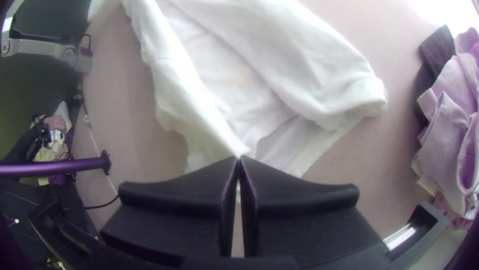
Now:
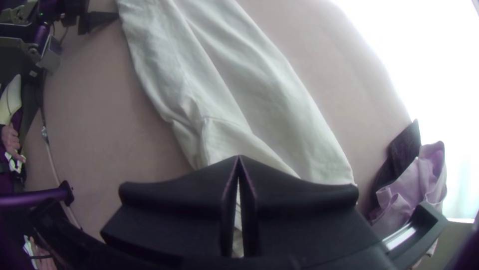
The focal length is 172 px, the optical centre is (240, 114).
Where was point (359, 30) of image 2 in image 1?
out of view
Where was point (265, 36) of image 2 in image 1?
out of view
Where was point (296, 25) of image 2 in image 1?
out of view
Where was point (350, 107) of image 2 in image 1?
[351, 6]
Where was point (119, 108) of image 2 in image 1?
[138, 69]
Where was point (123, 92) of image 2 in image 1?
[141, 56]
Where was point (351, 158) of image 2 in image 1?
[372, 59]
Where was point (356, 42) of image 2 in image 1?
out of view
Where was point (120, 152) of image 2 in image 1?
[142, 102]
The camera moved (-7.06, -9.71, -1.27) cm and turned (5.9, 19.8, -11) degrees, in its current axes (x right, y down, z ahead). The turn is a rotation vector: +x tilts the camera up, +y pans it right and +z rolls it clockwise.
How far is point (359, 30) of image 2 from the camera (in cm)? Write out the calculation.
Match in image 1: out of view, so can't triangulate
Depth by eye ≈ 28.6 cm
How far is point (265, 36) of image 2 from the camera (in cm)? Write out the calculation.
Match in image 1: out of view, so can't triangulate
Depth by eye ≈ 26.0 cm
